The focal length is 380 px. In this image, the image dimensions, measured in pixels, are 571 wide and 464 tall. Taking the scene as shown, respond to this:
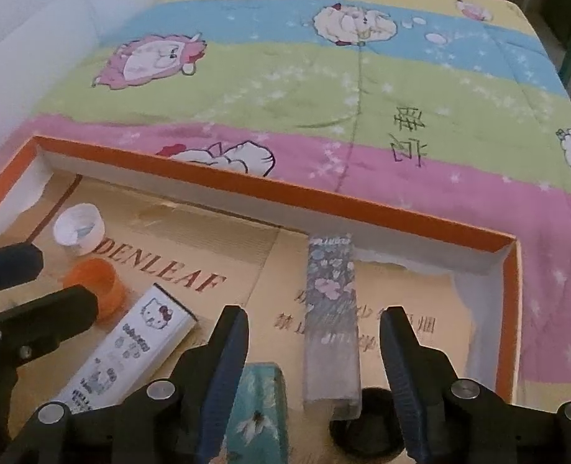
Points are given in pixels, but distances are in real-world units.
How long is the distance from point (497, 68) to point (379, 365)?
28.9cm

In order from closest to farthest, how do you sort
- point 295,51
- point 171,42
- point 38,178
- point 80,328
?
point 80,328
point 38,178
point 295,51
point 171,42

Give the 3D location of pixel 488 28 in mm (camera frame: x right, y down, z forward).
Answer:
(221, -225, 336)

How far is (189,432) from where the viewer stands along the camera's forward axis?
72 mm

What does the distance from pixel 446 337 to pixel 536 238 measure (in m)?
0.09

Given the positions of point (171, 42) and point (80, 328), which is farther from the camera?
point (171, 42)

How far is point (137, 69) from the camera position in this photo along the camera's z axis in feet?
1.05

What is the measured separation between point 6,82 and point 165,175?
0.25m

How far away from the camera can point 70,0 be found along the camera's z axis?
322 millimetres

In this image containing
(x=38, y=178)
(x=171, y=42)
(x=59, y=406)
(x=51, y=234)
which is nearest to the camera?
(x=59, y=406)

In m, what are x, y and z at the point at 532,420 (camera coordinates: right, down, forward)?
(0.055, 0.044, 0.066)

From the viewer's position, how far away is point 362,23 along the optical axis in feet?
1.12

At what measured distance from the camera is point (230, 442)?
0.13 m

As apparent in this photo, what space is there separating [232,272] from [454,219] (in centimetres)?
12.1

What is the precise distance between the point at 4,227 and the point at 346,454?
0.803ft

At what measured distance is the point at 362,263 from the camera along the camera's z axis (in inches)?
7.15

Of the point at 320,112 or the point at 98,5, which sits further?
the point at 98,5

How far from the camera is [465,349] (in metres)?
0.15

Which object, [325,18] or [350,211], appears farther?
[325,18]

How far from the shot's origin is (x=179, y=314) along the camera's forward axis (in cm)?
15.5

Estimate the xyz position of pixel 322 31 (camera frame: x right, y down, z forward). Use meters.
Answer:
(0.032, -0.191, 0.331)

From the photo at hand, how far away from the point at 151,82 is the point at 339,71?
0.16 m

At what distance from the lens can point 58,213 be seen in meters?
0.22
